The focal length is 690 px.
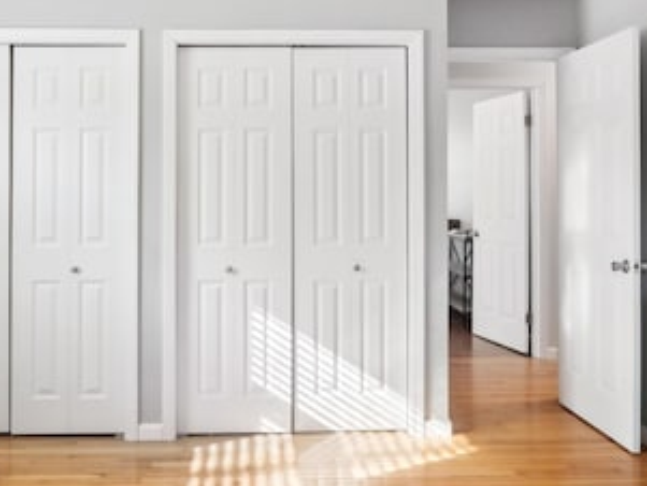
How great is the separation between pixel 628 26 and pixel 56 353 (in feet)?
11.4

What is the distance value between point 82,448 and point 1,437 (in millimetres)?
485

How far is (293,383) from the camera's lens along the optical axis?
12.2 feet

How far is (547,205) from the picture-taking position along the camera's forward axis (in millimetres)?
5601

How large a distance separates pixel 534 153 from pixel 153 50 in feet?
11.1

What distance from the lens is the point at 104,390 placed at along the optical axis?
360cm

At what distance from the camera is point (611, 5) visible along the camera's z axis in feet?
13.0

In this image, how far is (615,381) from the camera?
3784 millimetres

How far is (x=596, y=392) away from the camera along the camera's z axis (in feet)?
13.1

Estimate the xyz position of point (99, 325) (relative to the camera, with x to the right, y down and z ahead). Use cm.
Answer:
(-119, 44, 356)

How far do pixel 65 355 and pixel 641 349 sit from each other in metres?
3.01

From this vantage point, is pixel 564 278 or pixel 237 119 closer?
pixel 237 119

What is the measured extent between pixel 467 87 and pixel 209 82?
9.20ft

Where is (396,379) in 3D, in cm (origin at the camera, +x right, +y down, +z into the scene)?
(37, 72, 379)

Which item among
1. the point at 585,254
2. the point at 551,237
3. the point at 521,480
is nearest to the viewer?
the point at 521,480

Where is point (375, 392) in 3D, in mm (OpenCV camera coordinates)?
(257, 790, 3780)

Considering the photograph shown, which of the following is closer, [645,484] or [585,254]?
[645,484]

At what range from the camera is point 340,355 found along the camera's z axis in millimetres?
3751

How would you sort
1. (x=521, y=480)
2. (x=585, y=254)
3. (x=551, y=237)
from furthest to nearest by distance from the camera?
1. (x=551, y=237)
2. (x=585, y=254)
3. (x=521, y=480)

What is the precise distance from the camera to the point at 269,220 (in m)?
3.64

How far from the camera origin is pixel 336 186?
368 cm

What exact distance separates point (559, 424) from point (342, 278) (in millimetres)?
1506
